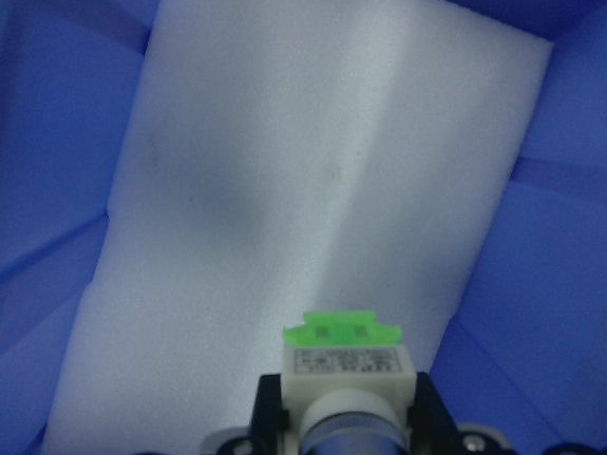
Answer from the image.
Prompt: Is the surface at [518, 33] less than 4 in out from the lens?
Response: no

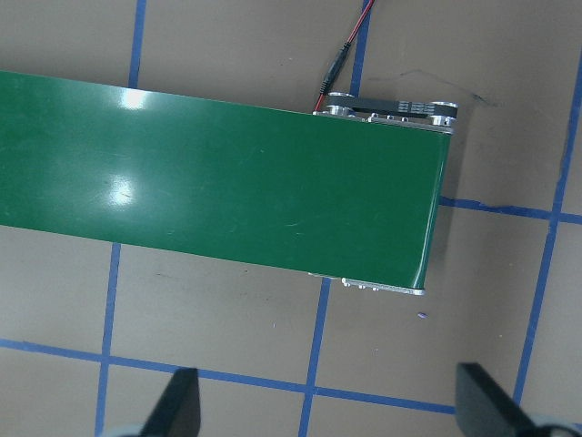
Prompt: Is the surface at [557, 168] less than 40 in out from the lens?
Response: yes

